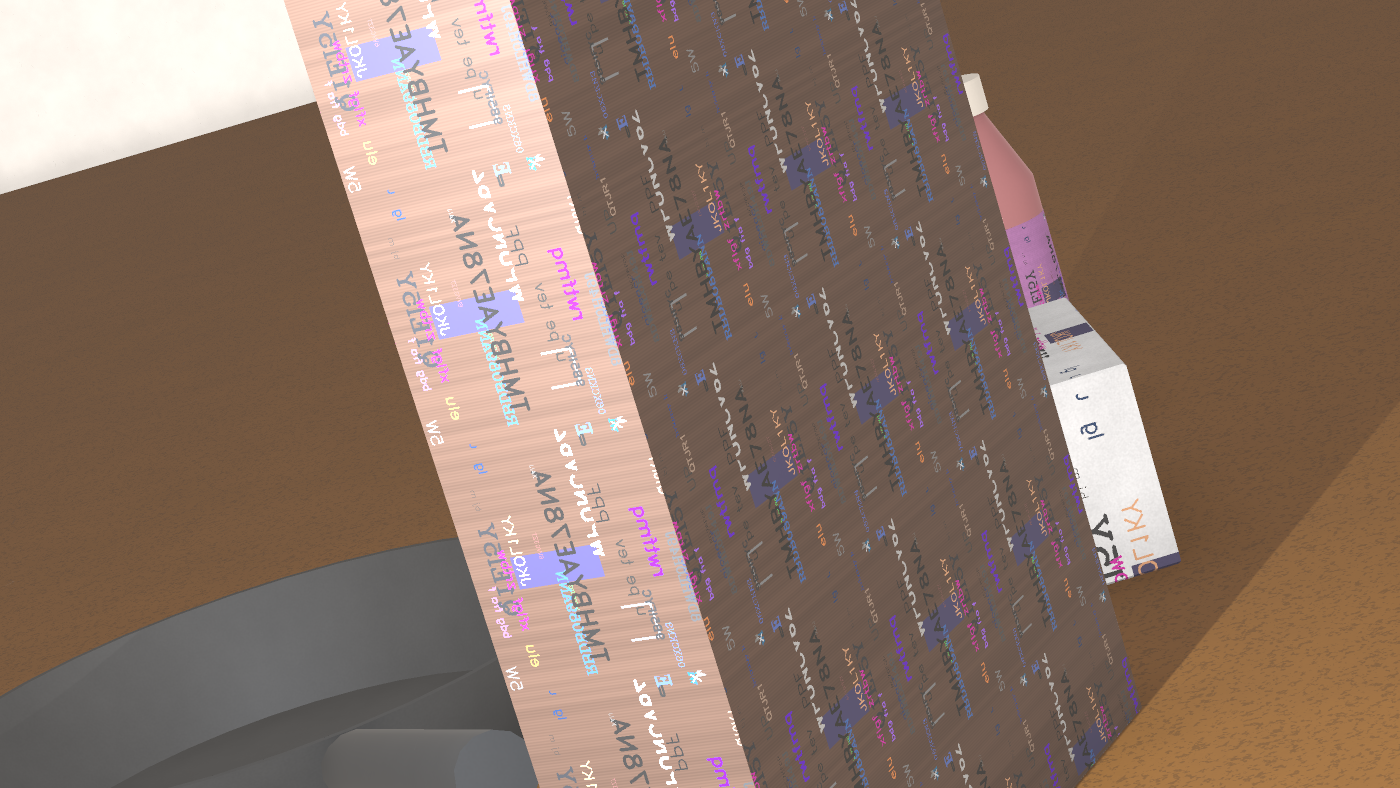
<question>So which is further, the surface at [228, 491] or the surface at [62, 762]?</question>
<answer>The surface at [228, 491]</answer>
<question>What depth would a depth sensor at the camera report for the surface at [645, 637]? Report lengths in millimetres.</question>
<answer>About 748 mm</answer>
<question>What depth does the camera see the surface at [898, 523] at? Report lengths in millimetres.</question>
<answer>About 826 mm</answer>
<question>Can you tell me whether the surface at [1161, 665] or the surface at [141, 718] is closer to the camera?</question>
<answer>The surface at [1161, 665]</answer>
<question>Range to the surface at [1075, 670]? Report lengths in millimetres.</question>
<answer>About 900 mm</answer>
